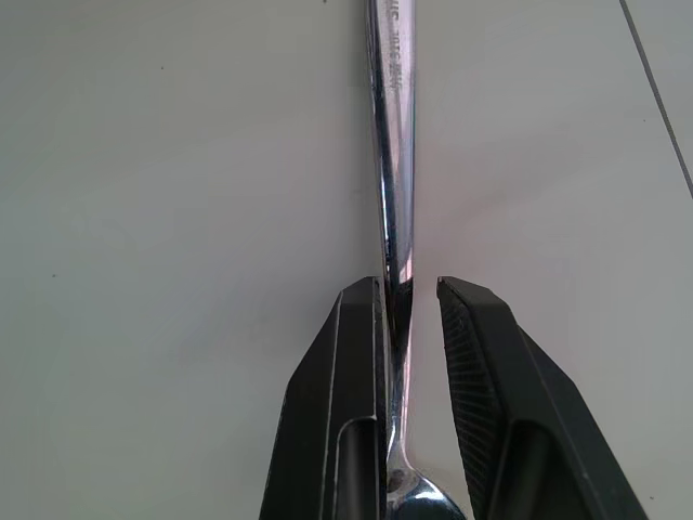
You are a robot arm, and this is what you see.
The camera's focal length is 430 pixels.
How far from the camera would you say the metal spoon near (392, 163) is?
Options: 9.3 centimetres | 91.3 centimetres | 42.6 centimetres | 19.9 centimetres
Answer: 9.3 centimetres
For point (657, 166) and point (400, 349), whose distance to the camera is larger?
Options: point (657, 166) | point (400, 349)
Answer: point (657, 166)
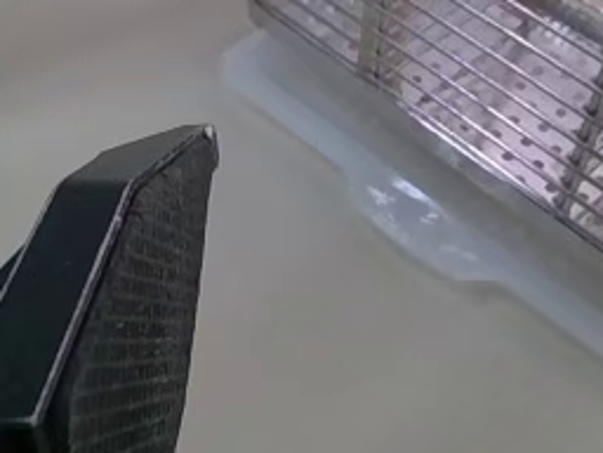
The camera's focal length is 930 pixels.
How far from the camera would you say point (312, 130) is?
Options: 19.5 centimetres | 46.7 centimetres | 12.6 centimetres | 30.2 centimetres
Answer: 30.2 centimetres
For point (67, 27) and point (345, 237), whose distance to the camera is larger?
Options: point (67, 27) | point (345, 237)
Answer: point (67, 27)
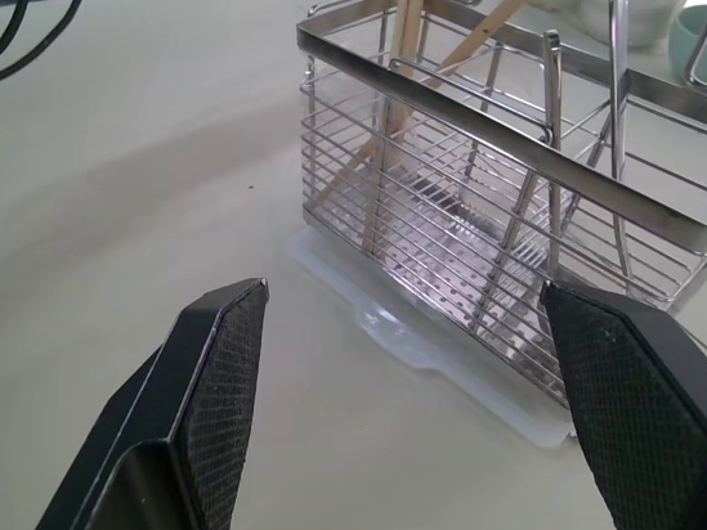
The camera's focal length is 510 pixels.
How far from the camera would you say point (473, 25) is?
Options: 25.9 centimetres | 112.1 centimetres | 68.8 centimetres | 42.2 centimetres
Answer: 25.9 centimetres
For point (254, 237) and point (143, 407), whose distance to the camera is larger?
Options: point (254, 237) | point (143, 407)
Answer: point (254, 237)
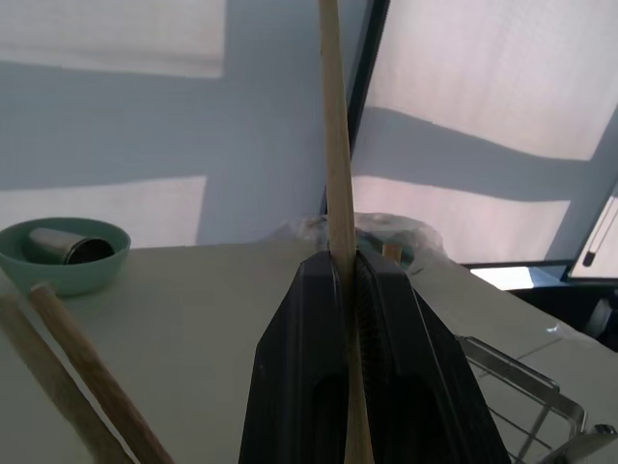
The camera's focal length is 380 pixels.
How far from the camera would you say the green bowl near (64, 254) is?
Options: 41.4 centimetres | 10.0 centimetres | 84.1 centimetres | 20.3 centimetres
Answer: 41.4 centimetres
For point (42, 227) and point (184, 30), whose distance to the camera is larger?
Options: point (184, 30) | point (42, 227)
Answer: point (184, 30)
